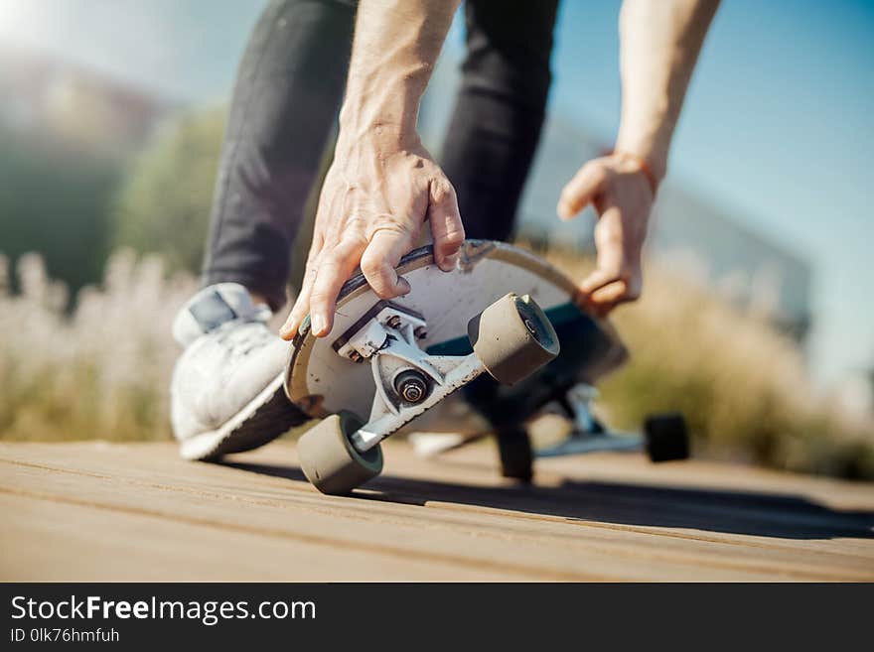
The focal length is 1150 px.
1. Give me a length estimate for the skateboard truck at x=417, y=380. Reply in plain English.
About 24.7 centimetres, I think.
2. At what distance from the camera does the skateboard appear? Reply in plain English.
The skateboard sits about 99.9 centimetres away.
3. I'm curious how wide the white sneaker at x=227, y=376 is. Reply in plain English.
Close to 11.5 centimetres.
